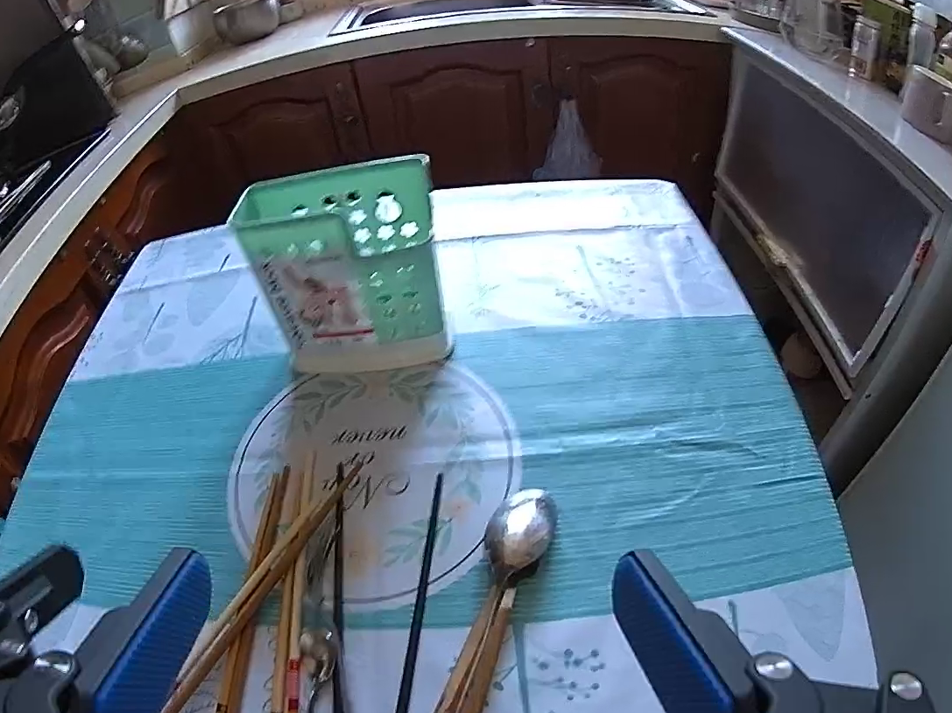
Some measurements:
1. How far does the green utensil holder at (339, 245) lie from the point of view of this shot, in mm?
320 mm
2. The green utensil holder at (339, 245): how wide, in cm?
11.8 cm
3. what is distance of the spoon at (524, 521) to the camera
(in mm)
298 mm
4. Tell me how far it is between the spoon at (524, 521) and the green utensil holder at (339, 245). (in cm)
19.9 cm
